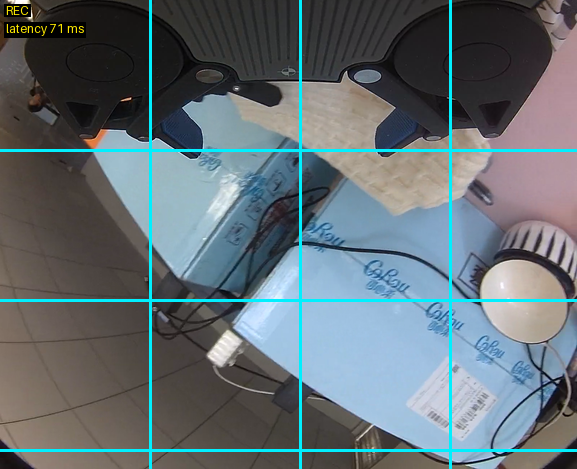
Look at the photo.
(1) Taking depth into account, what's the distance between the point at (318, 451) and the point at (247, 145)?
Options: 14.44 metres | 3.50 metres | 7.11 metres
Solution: 3.50 metres
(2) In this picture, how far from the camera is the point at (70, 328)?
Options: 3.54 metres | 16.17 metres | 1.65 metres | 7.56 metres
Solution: 1.65 metres
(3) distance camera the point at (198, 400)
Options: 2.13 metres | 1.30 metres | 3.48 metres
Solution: 2.13 metres
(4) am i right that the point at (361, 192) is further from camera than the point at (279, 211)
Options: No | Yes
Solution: No
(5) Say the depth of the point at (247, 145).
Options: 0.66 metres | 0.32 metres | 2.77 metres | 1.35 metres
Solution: 0.32 metres
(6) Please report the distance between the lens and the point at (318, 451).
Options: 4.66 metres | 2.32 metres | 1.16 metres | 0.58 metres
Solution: 2.32 metres
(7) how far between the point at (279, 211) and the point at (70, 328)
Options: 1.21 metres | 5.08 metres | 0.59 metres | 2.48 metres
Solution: 2.48 metres
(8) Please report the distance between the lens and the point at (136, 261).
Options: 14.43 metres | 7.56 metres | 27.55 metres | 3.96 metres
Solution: 3.96 metres
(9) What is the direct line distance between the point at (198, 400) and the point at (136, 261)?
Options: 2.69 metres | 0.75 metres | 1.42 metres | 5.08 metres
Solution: 2.69 metres
